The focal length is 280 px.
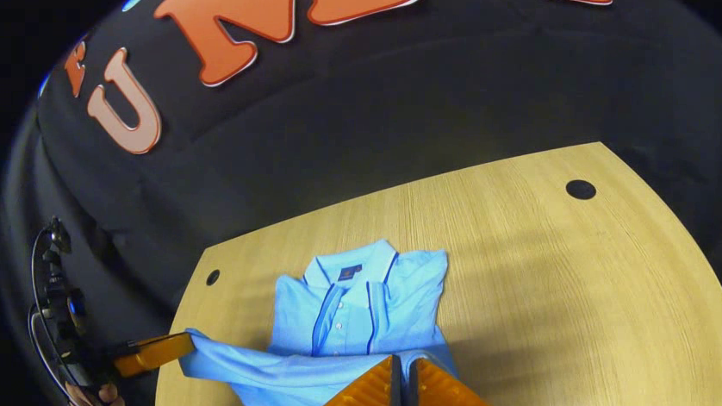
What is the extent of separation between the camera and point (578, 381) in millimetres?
149

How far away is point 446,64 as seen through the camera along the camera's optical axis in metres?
0.33

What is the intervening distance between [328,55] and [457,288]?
0.40 meters

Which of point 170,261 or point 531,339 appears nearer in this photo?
point 531,339

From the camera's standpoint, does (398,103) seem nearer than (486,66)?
No

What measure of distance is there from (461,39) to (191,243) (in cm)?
86.6

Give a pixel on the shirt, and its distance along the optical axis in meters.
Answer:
(353, 305), 0.354 meters

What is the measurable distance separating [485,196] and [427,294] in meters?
0.22

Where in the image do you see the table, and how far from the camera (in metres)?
[587, 314], 0.201 metres

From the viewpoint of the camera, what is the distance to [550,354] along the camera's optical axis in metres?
0.19

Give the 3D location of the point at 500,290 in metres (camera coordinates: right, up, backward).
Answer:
(0.165, -0.115, -0.282)

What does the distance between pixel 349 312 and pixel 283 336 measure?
113 mm

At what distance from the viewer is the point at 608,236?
0.26m

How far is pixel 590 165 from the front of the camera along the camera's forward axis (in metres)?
0.37

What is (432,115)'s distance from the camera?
0.41 m

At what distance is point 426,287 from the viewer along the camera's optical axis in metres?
0.32

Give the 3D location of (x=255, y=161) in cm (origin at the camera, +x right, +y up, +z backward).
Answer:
(-20.4, 9.5, -50.4)

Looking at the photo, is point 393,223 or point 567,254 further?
point 393,223

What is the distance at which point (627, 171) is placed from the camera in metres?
0.32
